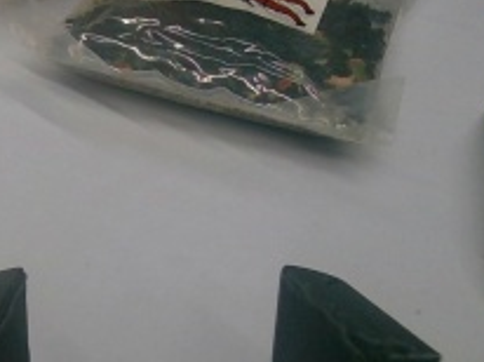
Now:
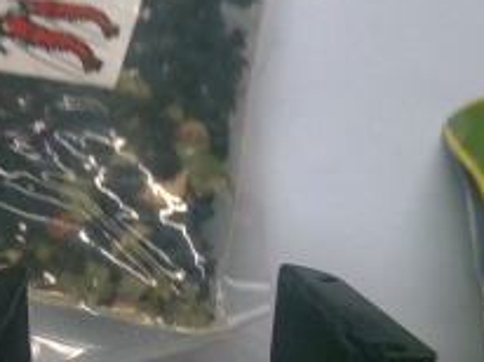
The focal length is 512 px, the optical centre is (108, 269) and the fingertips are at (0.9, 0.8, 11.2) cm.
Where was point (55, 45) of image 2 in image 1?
[279, 10]
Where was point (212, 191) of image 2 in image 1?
[367, 87]
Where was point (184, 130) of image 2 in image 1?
[351, 60]
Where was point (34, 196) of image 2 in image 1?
[272, 66]
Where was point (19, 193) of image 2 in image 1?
[264, 63]
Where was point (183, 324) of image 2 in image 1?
[348, 134]
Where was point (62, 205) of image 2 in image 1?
[286, 73]
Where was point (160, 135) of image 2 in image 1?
[339, 59]
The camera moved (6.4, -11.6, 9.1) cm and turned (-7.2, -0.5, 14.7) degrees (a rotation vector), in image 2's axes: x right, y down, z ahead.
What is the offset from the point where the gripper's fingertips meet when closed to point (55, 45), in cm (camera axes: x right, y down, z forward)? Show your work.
In image 1: (279, 10)
Lens distortion: small
Without the rotation = (279, 10) rotated by (7.2, 0.5, -14.7) degrees = (212, -117)
Disparity in y = -117 − 45 = -162 px
Pixels from centre = -117 − 269 = -386 px
Depth = (focal length × move down − pixels from centre × move ahead) ÷ disparity = (512 × (-11.6) − (-386) × 9.1) ÷ (-162) = (-5939.2 − (-3512.6)) ÷ (-162) = -2426.6 ÷ (-162) = 15.0 cm
Right of the camera = (x − centre x) × depth ÷ focal length = (55 − 108) × 15.0 ÷ 512 = -1.6 cm
Down from the camera = (y − centre y) × depth ÷ focal length = (45 − 269) × 15.0 ÷ 512 = -6.6 cm
Offset = (right, down, depth) − fingertips = (-1.6, -6.6, 15.0) − (0.9, 0.8, 11.2) = (-2.5, -7.4, 3.8) cm
Would closing now pinch that exact spot? no
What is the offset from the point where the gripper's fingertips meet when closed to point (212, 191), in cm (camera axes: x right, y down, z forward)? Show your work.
In image 1: (367, 87)
Lens distortion: small
Without the rotation = (367, 87) rotated by (7.2, 0.5, -14.7) degrees = (322, -56)
Disparity in y = -56 − 191 = -247 px
Pixels from centre = -56 − 269 = -325 px
Depth = (focal length × move down − pixels from centre × move ahead) ÷ disparity = (512 × (-11.6) − (-325) × 9.1) ÷ (-247) = (-5939.2 − (-2957.5)) ÷ (-247) = -2981.7 ÷ (-247) = 12.1 cm
Right of the camera = (x − centre x) × depth ÷ focal length = (212 − 108) × 12.1 ÷ 512 = 2.5 cm
Down from the camera = (y − centre y) × depth ÷ focal length = (191 − 269) × 12.1 ÷ 512 = -1.8 cm
Offset = (right, down, depth) − fingertips = (2.5, -1.8, 12.1) − (0.9, 0.8, 11.2) = (1.6, -2.6, 0.9) cm
Would closing now pinch that exact spot? no
